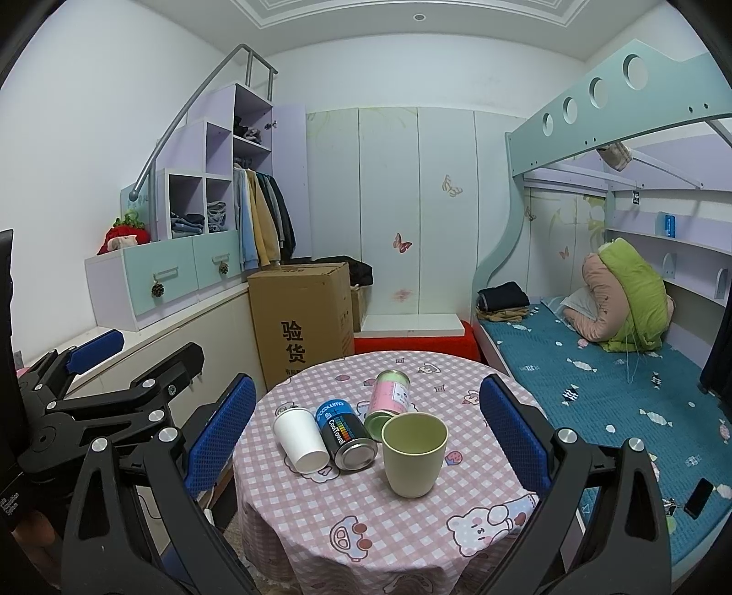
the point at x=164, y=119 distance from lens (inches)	41.6
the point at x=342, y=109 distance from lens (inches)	64.6
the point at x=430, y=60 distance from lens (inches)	57.4
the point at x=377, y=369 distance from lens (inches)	26.0
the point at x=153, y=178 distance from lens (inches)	31.4
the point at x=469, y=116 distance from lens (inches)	60.8
